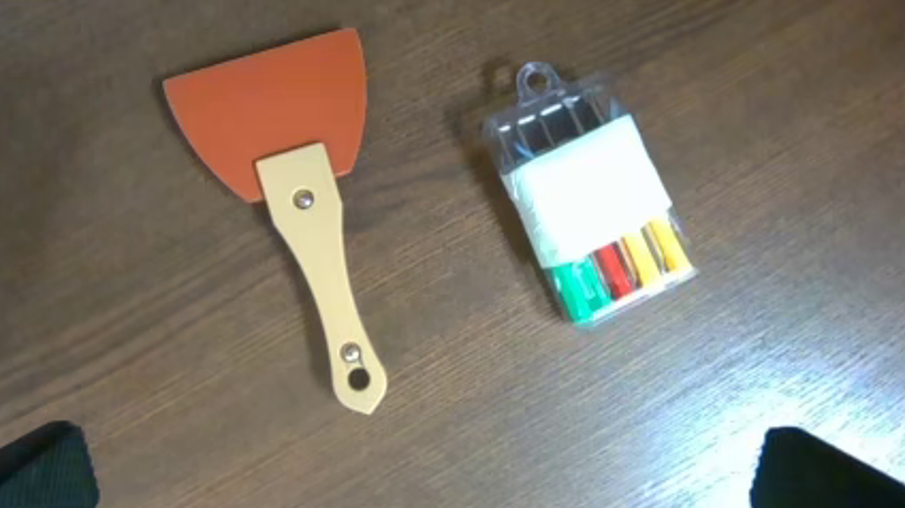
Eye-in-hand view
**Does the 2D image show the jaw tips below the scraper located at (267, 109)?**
yes

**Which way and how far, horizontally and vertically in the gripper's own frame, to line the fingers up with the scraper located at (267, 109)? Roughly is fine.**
left 75 millimetres, then down 28 millimetres

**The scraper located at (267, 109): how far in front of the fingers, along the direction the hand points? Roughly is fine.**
257 millimetres

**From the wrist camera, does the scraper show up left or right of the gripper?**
left

